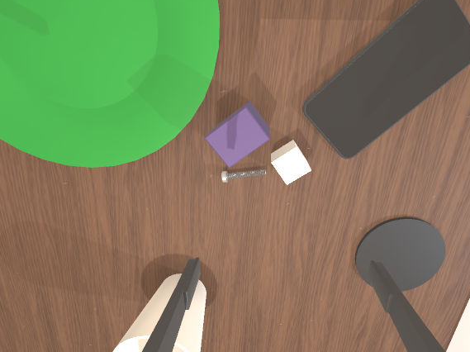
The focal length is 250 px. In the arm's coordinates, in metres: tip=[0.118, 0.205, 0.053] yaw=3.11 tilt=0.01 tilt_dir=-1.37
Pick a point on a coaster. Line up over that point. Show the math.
Coaster: at (402, 251)
Spot straight below the gripper: (275, 170)
Gap right in the image ≈ 0.147 m
Gap up in the image ≈ -0.094 m
Image right, in the arm's axes = (cos(yaw), sin(yaw)) = (cos(3.11), sin(3.11)) = (-1.000, 0.032)
Image up, in the arm's axes = (-sin(yaw), cos(yaw)) = (-0.032, -1.000)
Move = gap right · image right + gap up · image up = 0.147 · (-1.000, 0.032) + (-0.094) · (-0.032, -1.000) = (-0.144, 0.099) m
Goal = tip + move = (0.118, 0.205) + (-0.144, 0.099) = (-0.026, 0.304) m
Distance to move = √((-0.144)² + 0.099²) = 0.175 m
Lined up before moving (within 0.02 m)? 0.175 ≥ 0.02, so no
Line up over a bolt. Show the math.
Bolt: at (240, 174)
Spot straight below the gripper: (275, 170)
Gap right in the image ≈ -0.035 m
Gap up in the image ≈ -0.003 m
Image right, in the arm's axes = (cos(yaw), sin(yaw)) = (cos(3.11), sin(3.11)) = (-1.000, 0.032)
Image up, in the arm's axes = (-sin(yaw), cos(yaw)) = (-0.032, -1.000)
Move = gap right · image right + gap up · image up = -0.035 · (-1.000, 0.032) + (-0.003) · (-0.032, -1.000) = (0.035, 0.002) m
Goal = tip + move = (0.118, 0.205) + (0.035, 0.002) = (0.153, 0.207) m
Distance to move = √(0.035² + 0.002²) = 0.035 m
Lined up before moving (within 0.02 m)? 0.035 ≥ 0.02, so no
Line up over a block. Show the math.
Block: at (290, 162)
Spot straight below the gripper: (275, 170)
Gap right in the image ≈ 0.012 m
Gap up in the image ≈ 0.018 m
Image right, in the arm's axes = (cos(yaw), sin(yaw)) = (cos(3.11), sin(3.11)) = (-1.000, 0.032)
Image up, in the arm's axes = (-sin(yaw), cos(yaw)) = (-0.032, -1.000)
Move = gap right · image right + gap up · image up = 0.012 · (-1.000, 0.032) + 0.018 · (-0.032, -1.000) = (-0.013, -0.018) m
Goal = tip + move = (0.118, 0.205) + (-0.013, -0.018) = (0.105, 0.187) m
Distance to move = √((-0.013)² + (-0.018)²) = 0.022 m
Lined up before moving (within 0.02 m)? 0.022 ≥ 0.02, so no
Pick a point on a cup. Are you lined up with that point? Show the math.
Cup: at (154, 312)
Spot straight below the gripper: (275, 170)
Gap right in the image ≈ -0.116 m
Gap up in the image ≈ -0.127 m
Image right, in the arm's axes = (cos(yaw), sin(yaw)) = (cos(3.11), sin(3.11)) = (-1.000, 0.032)
Image up, in the arm's axes = (-sin(yaw), cos(yaw)) = (-0.032, -1.000)
Move = gap right · image right + gap up · image up = -0.116 · (-1.000, 0.032) + (-0.127) · (-0.032, -1.000) = (0.120, 0.123) m
Goal = tip + move = (0.118, 0.205) + (0.120, 0.123) = (0.238, 0.328) m
Distance to move = √(0.120² + 0.123²) = 0.172 m
Lined up (within 0.02 m)? 0.172 ≥ 0.02, so no
